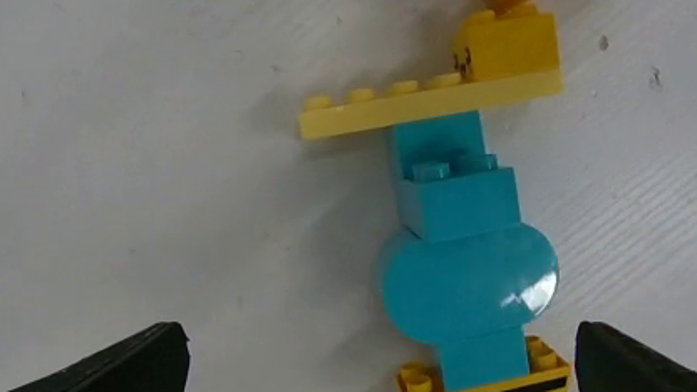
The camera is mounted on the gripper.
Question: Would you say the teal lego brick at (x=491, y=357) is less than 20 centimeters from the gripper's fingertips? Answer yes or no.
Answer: yes

